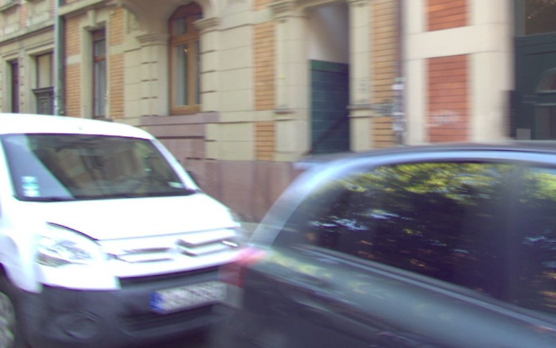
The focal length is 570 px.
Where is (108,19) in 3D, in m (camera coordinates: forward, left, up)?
(12.95, 3.65, 3.30)

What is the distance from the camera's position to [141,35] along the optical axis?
11561 millimetres

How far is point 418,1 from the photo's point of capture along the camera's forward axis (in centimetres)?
660

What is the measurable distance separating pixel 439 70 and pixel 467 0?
83 centimetres

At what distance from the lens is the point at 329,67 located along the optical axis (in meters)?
8.95

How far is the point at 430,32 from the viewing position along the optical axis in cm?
649

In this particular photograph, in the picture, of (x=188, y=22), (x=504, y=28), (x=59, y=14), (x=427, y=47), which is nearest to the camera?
(x=504, y=28)

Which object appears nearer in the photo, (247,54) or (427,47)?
(427,47)

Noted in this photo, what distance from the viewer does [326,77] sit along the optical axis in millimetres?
8910

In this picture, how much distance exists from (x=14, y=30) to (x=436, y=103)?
1460 centimetres

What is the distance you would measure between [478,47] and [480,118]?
770 mm

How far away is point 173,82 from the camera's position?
11420 mm

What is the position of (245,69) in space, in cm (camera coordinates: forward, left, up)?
(925, 51, 164)

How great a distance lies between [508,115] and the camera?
5.88m

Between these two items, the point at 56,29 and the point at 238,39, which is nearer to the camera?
the point at 238,39

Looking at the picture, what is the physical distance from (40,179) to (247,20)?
17.0ft

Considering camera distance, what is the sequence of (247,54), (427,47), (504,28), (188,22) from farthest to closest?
(188,22), (247,54), (427,47), (504,28)

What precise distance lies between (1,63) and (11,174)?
599 inches

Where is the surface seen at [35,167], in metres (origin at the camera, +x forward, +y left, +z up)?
(5.70, 2.21, 0.07)

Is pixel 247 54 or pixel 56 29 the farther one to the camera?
pixel 56 29

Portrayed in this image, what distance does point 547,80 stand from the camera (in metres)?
5.73

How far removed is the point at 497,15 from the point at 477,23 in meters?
0.24

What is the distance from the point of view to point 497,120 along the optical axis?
19.4 feet
